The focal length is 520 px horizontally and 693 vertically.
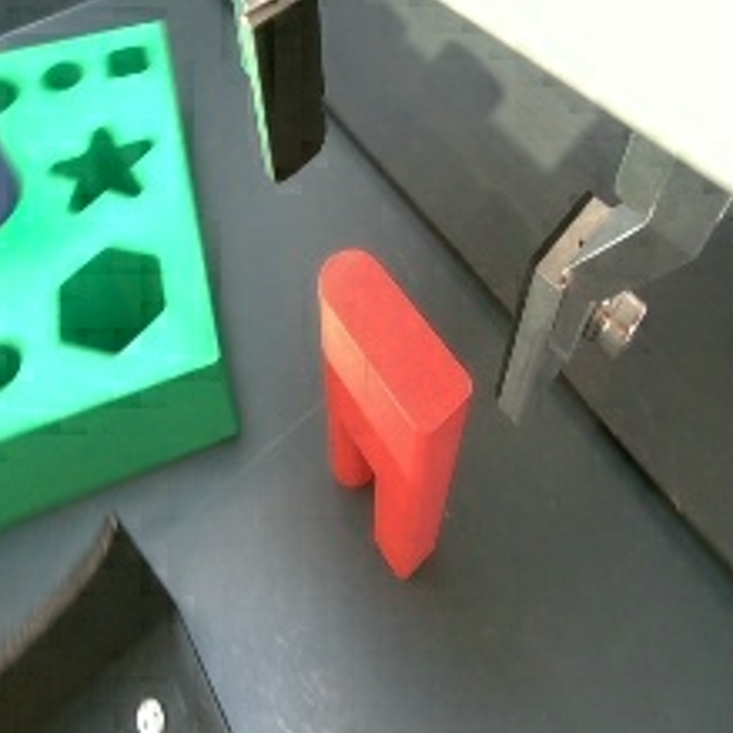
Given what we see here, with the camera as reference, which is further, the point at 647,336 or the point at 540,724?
the point at 647,336

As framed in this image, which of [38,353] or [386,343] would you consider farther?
[38,353]

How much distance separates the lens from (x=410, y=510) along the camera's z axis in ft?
0.637

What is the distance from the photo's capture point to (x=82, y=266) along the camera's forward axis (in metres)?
0.254

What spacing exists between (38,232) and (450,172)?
0.230 metres

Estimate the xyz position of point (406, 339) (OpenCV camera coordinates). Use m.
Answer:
(0.013, -0.007, 0.174)

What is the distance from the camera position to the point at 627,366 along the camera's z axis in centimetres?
26.2

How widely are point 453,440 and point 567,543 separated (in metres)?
0.108

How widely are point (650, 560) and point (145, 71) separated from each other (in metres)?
0.355

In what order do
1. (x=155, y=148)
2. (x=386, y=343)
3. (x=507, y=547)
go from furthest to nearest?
(x=155, y=148) → (x=507, y=547) → (x=386, y=343)

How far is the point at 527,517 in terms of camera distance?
0.836 feet

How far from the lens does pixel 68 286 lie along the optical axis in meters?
0.252

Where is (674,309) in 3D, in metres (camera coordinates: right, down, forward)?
(0.149, -0.021, 0.250)

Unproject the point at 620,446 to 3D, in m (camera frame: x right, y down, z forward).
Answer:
(0.133, 0.031, 0.270)

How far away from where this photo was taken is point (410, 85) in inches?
13.42

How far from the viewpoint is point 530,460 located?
268 millimetres

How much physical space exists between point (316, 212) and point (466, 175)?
0.100 m

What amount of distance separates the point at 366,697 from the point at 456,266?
0.638ft

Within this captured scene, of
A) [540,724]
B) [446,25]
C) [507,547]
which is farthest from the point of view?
[446,25]

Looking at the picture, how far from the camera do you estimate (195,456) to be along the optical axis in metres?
0.266

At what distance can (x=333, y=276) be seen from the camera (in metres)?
0.186

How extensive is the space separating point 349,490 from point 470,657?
7.9 centimetres

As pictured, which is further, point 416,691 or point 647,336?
point 647,336
